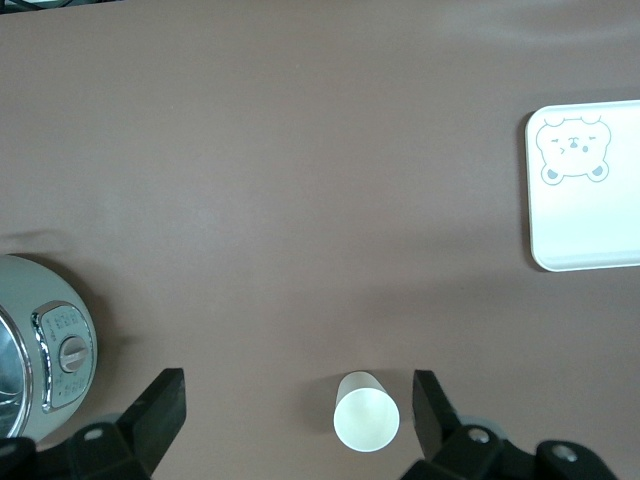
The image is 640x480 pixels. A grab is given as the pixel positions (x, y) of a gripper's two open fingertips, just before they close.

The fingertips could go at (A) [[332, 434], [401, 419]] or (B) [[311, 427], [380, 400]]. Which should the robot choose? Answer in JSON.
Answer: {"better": "A", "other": "finger_hits_object"}

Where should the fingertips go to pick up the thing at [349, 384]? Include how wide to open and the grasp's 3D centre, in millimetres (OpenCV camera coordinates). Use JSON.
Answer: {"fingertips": [[327, 420], [400, 402]], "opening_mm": 90, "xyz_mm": [48, 198, 458]}

